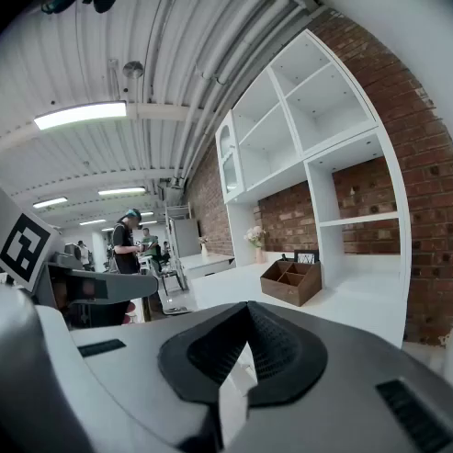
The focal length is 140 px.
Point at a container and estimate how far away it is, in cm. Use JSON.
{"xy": [293, 280], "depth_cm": 48.7}
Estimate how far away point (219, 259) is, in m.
1.794
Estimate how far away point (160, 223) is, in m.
3.949
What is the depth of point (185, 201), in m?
4.083
